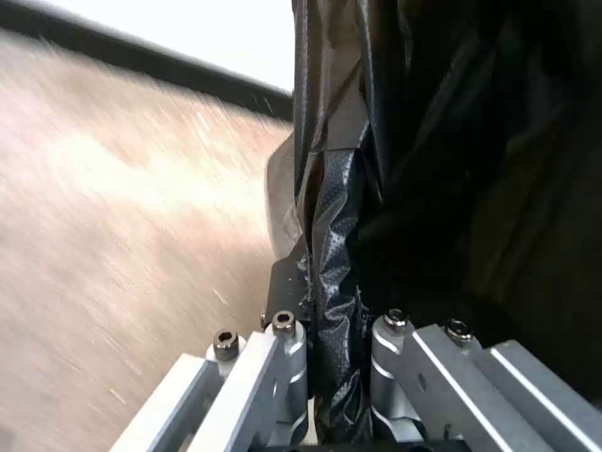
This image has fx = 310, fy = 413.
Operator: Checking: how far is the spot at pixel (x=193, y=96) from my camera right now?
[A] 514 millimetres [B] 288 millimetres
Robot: A
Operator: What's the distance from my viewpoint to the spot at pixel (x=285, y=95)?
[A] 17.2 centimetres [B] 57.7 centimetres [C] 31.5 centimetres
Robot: B
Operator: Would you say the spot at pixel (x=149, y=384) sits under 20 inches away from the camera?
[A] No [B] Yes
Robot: B
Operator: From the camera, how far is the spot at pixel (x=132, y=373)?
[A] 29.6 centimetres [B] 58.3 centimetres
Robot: A
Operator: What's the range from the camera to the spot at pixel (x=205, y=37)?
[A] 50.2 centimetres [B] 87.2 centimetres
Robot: A
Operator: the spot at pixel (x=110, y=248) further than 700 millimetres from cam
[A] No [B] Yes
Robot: A
